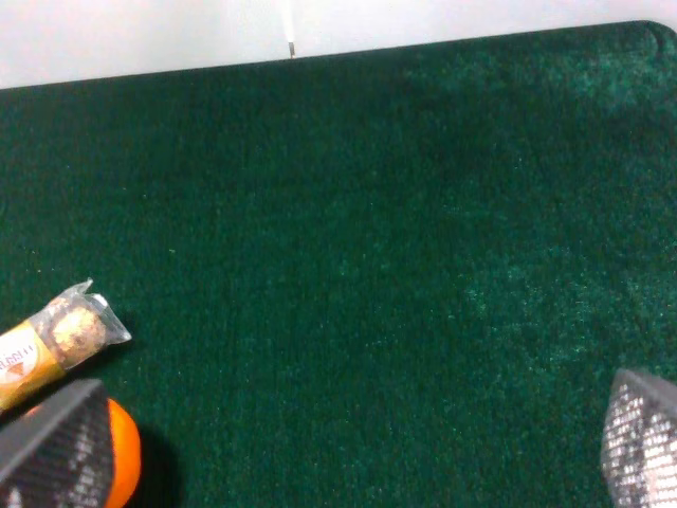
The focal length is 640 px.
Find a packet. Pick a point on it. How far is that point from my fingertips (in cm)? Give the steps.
Where the fingertips would meet: at (360, 421), depth ≈ 12.0 cm
Packet: at (78, 323), depth ≈ 42.5 cm
Ahead = object depth − fingertip depth = 42.5 − 12.0 = 30.5 cm
Right of the fingertips ≈ -17.5 cm
Down from the fingertips ≈ 1.3 cm
Straight-line distance = √(ahead² + right² + down²) = √(30.5² + (-17.5)² + 1.3²) = 35.2 cm
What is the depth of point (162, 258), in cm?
49.3
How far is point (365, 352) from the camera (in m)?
0.42
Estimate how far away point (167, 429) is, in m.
0.40
